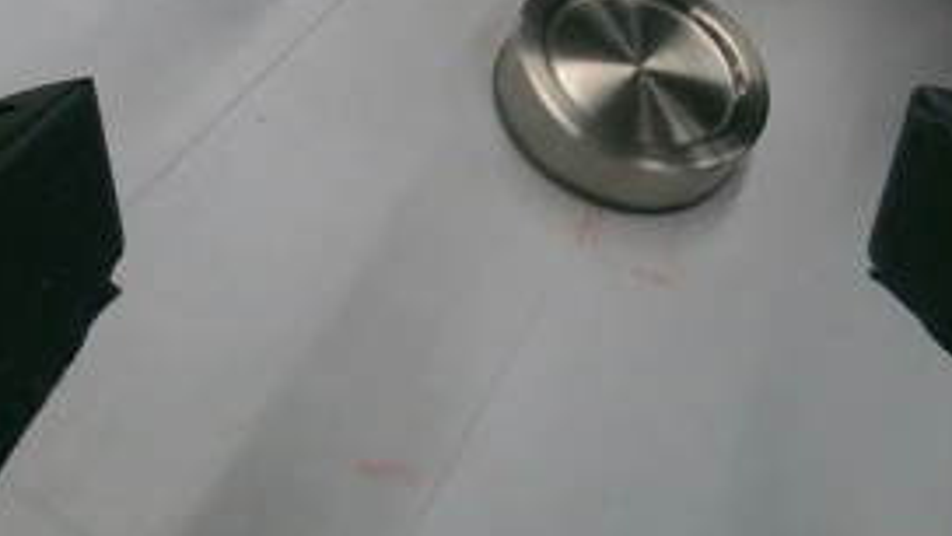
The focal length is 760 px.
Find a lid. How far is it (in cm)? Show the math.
Position in the image: (631, 85)
Edges: (511, 29), (752, 150)
Size in pixels = √((752 − 511)² + (150 − 29)²) = 270 px
Physical size ≈ 7.0 cm
Distance from the camera = focal length × physical size ÷ size in pixels = 760 × 7.0 ÷ 270 = 19.7 cm
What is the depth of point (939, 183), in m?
0.075
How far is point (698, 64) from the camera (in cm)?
21.1
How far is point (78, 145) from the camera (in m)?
0.079
